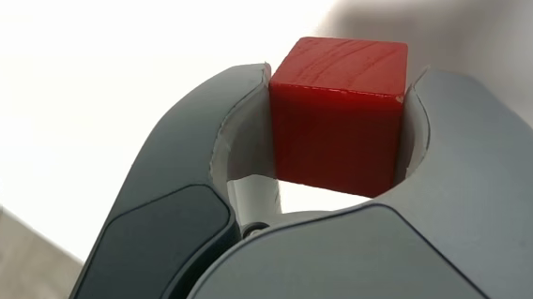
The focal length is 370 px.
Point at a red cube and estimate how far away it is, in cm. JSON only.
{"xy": [339, 115], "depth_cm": 10.5}
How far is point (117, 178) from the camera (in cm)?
33.6
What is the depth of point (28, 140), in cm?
34.7
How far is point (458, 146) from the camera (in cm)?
7.3
